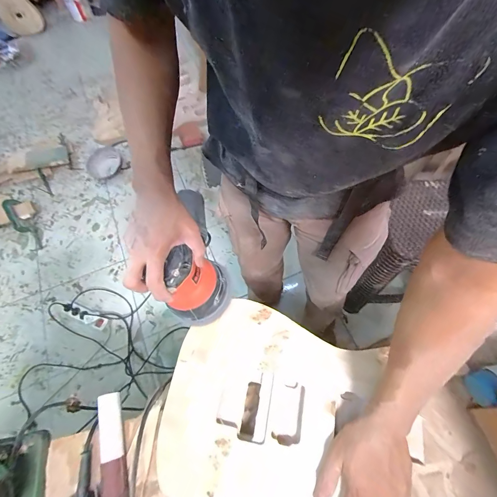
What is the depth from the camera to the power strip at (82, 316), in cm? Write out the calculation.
Edge pixels: (62, 305), (106, 325)
Physical size parallel to the image plane ≈ 20.6 cm
Size in pixels = √((106 - 62)² + (325 - 305)²) = 48 px
Focal length ≈ 290 px
Distance from the camera = focal length × physical size / size in pixels = 290 × 20.6 / 48 = 124.5 cm
